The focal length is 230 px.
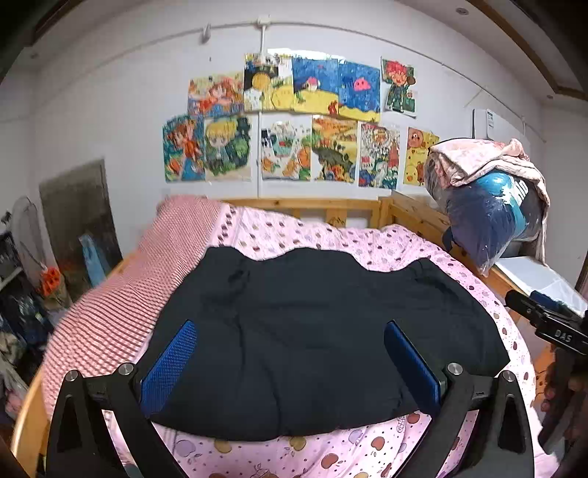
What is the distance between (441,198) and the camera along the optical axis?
66.3 cm

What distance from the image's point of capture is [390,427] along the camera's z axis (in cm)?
19.8

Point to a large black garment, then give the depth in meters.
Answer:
(312, 330), 0.218 meters

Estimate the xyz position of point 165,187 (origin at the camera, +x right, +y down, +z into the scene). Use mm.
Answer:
(-699, -380, 1097)

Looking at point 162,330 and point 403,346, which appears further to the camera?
point 162,330

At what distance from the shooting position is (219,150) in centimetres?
104.5

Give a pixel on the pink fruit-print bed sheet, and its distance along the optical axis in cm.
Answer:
[386, 235], 72.3 cm

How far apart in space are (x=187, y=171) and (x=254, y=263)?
3.322ft

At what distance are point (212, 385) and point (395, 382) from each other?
0.17 m

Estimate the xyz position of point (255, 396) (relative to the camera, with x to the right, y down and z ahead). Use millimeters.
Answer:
(-29, 117, 161)

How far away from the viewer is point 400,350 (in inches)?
3.52

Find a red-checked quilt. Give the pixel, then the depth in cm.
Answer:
(121, 293), 30.9 cm

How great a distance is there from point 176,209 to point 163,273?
0.27 metres

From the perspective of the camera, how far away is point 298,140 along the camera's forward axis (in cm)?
106.0

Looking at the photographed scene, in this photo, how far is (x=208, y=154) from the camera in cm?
104.8

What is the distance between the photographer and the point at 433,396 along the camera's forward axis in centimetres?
5.7

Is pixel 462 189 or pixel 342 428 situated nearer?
pixel 342 428

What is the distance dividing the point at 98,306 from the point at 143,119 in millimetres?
1166

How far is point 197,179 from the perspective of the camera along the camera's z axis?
1103 mm

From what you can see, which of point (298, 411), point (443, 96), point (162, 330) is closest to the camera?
point (298, 411)
